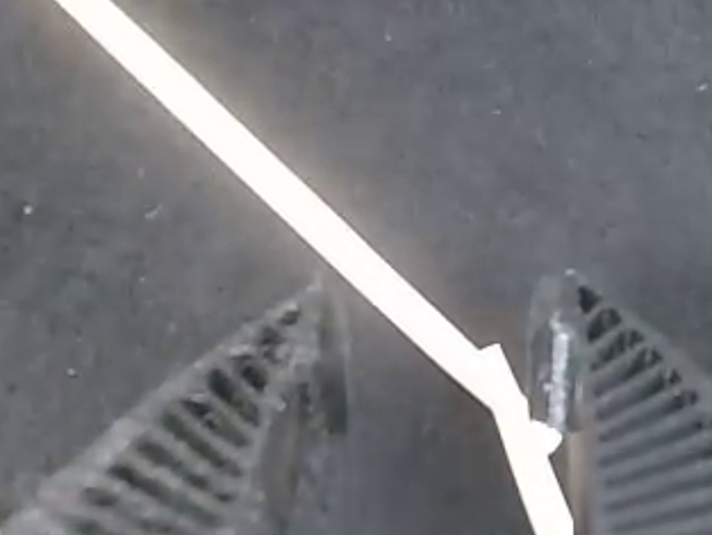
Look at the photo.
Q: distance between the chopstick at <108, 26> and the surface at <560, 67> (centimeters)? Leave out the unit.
7.6
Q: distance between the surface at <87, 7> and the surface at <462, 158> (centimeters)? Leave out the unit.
6.6
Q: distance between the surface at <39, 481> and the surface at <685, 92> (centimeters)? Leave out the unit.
12.2
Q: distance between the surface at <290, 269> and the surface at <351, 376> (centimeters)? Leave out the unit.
2.0
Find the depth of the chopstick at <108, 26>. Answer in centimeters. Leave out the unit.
16.9
